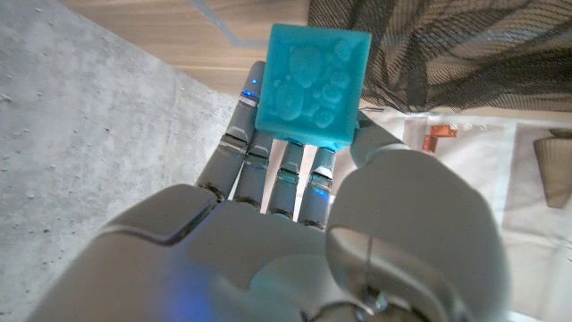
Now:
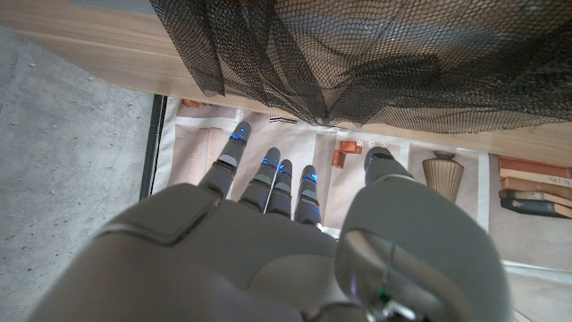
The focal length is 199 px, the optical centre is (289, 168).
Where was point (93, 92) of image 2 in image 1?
[211, 102]
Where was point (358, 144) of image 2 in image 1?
[452, 127]
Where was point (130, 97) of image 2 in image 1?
[230, 101]
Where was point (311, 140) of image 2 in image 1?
[399, 127]
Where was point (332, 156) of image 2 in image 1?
[422, 142]
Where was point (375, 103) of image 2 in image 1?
[489, 91]
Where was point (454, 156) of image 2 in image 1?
out of view
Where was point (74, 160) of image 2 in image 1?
[203, 156]
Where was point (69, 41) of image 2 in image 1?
[210, 69]
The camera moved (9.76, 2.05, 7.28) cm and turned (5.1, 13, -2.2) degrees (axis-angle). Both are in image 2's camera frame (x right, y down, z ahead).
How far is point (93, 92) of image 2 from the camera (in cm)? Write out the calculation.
In image 1: (211, 102)
Lens distortion: small, but non-square pixels can throw off triangulation
Depth by eye ≈ 45.0 cm
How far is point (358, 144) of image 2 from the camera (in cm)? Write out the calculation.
In image 1: (452, 127)
Lens distortion: small
Without the rotation = (452, 127) rotated by (-5.1, -13, 2.2) degrees = (387, 154)
Disparity in x = 387 - 358 = 29 px
Pixels from centre = 387 - 289 = 98 px
Depth = (focal length * move right - pixels from centre * move ahead) / disparity = (199 * 9.76 - 98 * 7.28) / 29 = (1942.24 - 713.44) / 29 = 1228.8 / 29 = 42.4 cm
